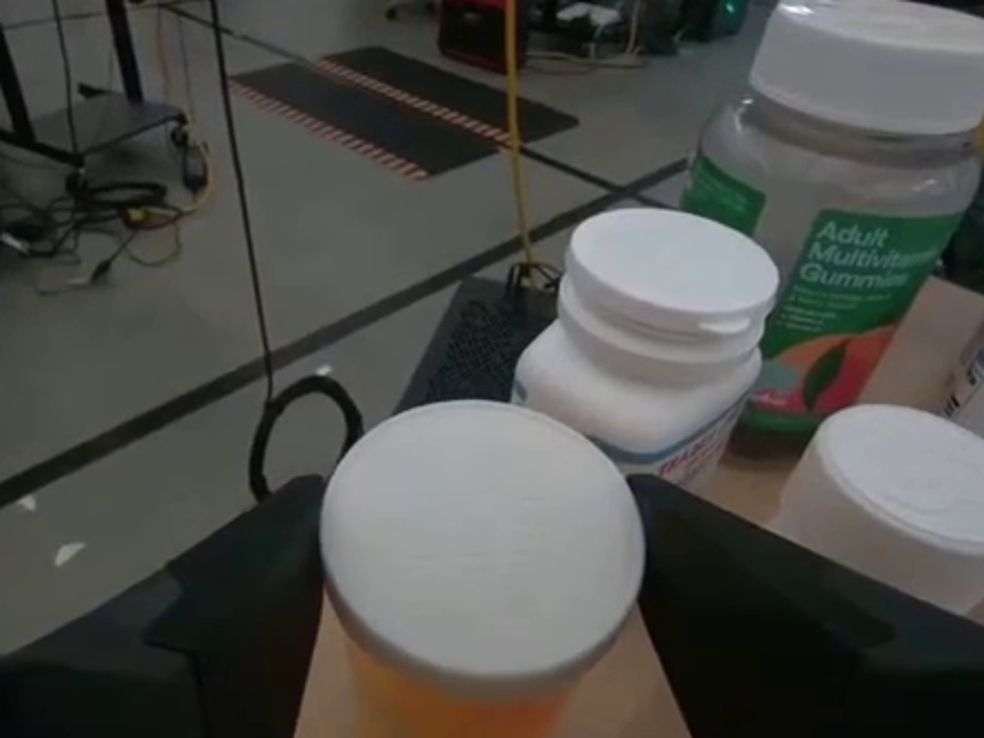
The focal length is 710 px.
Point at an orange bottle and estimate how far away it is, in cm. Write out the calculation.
Pixel: (477, 589)
Edge pixels: (328, 587), (638, 587)
Size in pixels = 638 − 328 = 310 px
True size ≈ 3.9 cm
Distance from the camera = focal length × true size / size in pixels = 710 × 3.9 / 310 = 8.9 cm
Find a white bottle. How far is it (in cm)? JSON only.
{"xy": [666, 326], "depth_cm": 12.5}
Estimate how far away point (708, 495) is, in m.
0.20
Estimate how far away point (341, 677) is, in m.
0.15
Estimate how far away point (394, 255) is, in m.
2.20
